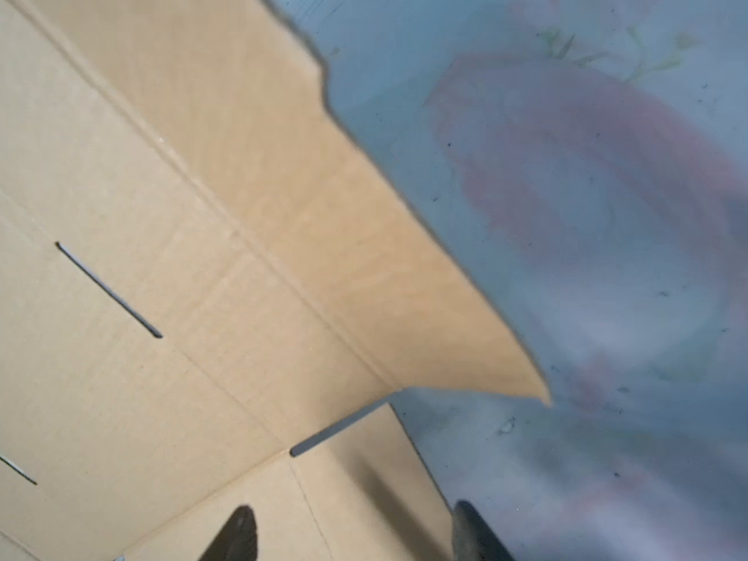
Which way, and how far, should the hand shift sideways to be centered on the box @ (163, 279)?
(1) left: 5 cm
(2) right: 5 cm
(1) left: 5 cm

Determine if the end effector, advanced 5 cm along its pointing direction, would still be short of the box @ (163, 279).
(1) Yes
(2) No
(2) No

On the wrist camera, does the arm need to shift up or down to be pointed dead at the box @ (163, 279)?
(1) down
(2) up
(2) up

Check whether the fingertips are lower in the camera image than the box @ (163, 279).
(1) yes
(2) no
(1) yes

